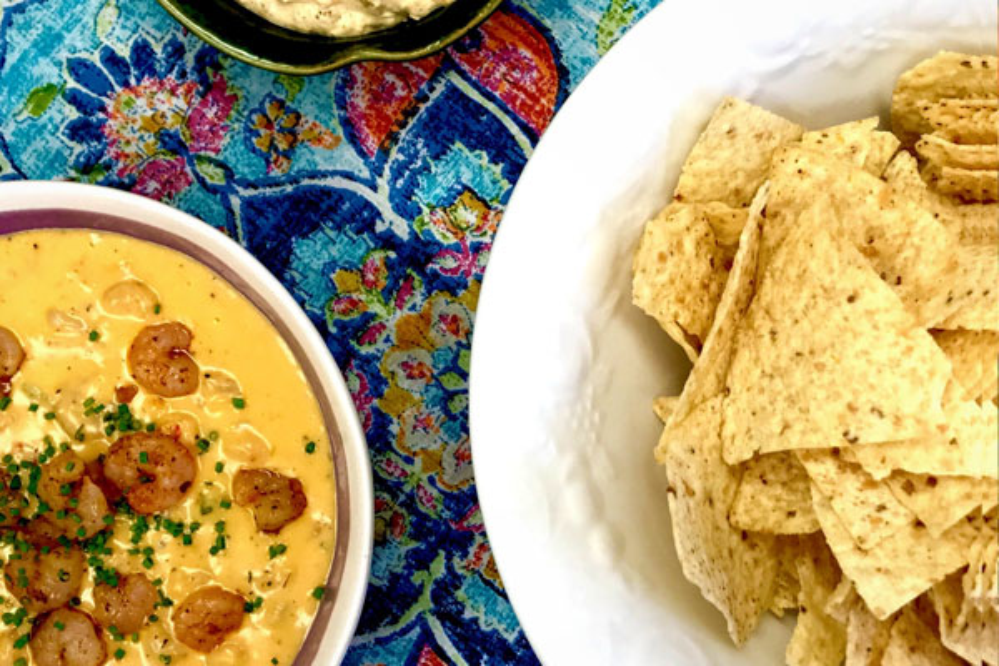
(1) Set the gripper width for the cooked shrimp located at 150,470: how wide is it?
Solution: 1.0 inches
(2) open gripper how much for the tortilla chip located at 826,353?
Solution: 2.5 inches
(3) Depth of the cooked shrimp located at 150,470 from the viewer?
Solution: 20.4 inches
